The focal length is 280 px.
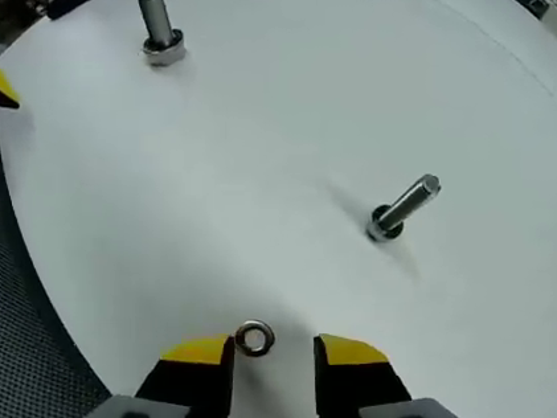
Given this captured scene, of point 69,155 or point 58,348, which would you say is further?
point 69,155

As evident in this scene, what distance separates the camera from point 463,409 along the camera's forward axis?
114 mm

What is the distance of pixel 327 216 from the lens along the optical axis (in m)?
0.16

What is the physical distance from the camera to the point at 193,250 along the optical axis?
14.7cm

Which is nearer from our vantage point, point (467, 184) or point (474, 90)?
point (467, 184)

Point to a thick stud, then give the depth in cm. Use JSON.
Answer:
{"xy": [156, 25], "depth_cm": 16.7}

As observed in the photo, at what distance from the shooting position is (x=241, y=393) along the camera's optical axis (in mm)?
120

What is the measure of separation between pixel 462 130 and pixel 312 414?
0.749ft

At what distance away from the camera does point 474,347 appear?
0.13m

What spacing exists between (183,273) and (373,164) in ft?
0.43

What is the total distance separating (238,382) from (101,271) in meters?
0.10

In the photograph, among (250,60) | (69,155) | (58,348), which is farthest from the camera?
(250,60)

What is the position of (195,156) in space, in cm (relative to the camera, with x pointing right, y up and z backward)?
(-5.2, 3.3, -16.8)

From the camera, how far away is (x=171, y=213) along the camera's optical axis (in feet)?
0.51

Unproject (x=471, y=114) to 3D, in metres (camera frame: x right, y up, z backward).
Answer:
(0.174, 0.085, -0.196)

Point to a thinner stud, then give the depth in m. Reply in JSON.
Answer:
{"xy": [404, 208], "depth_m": 0.116}

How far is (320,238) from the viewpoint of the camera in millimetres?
152

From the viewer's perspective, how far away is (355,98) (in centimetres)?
19.1

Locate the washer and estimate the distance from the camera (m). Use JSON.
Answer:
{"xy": [254, 339], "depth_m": 0.131}

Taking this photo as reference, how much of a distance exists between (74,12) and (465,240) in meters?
0.56

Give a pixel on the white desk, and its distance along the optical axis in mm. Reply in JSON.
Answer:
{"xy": [377, 72], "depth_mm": 204}
